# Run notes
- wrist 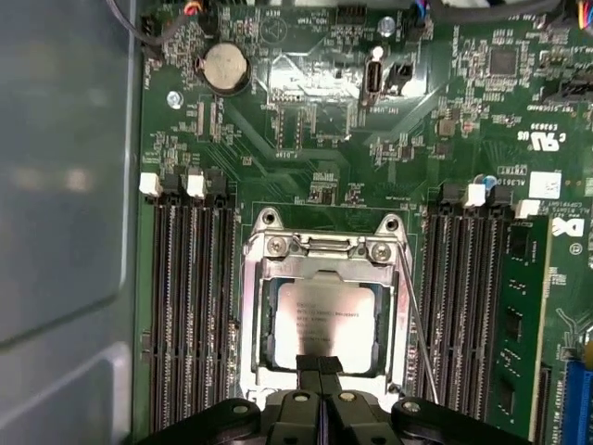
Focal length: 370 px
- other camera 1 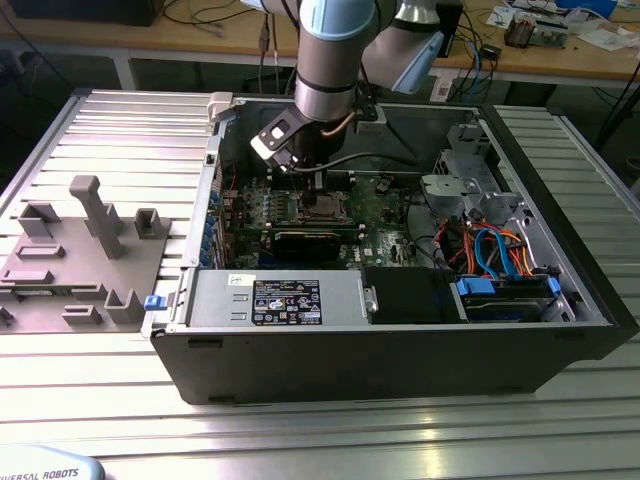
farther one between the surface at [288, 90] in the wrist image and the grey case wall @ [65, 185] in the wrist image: The surface at [288, 90] in the wrist image.
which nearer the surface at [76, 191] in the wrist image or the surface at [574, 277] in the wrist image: The surface at [76, 191] in the wrist image.
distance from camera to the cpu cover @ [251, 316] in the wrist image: 17.0 cm.
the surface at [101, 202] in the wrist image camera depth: 14.9 cm.
